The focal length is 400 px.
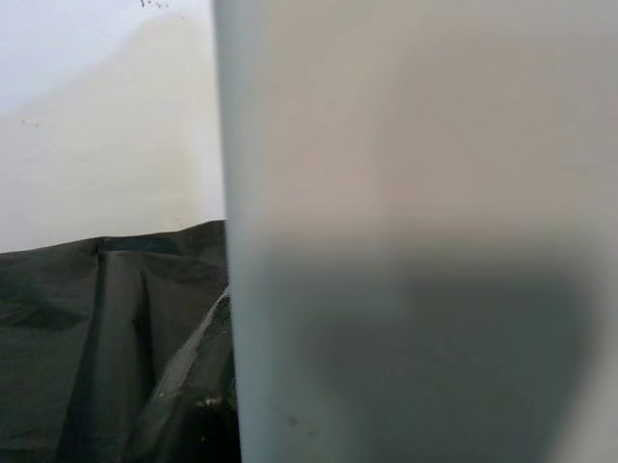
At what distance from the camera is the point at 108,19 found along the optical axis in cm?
48.4

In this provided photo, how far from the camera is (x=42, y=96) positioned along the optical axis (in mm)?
482

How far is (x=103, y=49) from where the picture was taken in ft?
1.613

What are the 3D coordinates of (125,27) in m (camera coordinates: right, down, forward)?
(-0.236, -0.258, 0.493)

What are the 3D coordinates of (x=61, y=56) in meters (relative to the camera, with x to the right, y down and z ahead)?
(-0.306, -0.214, 0.477)

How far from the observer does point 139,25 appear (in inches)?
19.62

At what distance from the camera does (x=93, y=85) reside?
49.9cm

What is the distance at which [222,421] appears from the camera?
0.203ft

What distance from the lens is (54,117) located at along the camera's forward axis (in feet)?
1.616

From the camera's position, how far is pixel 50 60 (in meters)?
0.474

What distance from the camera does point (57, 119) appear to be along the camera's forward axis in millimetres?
494

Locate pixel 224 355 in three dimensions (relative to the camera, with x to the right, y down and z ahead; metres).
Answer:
(-0.015, 0.021, 0.067)

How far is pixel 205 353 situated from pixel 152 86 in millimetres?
542
